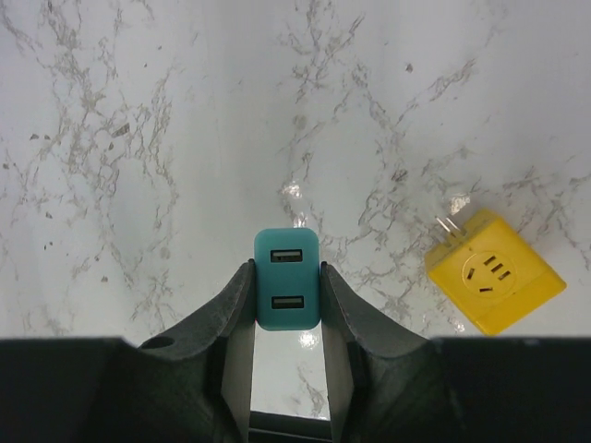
(1) What's the overall length of the plug at [485, 268]?
Solution: 92 mm.
(2) Width of the plug at [485, 268] please.
Solution: 57 mm.
(3) Is the plug at [485, 268] or is the blue cube adapter the farther one from the camera?
Solution: The plug.
(4) Distance, the plug at [485, 268] to the blue cube adapter at [286, 253]?
Solution: 152 mm.
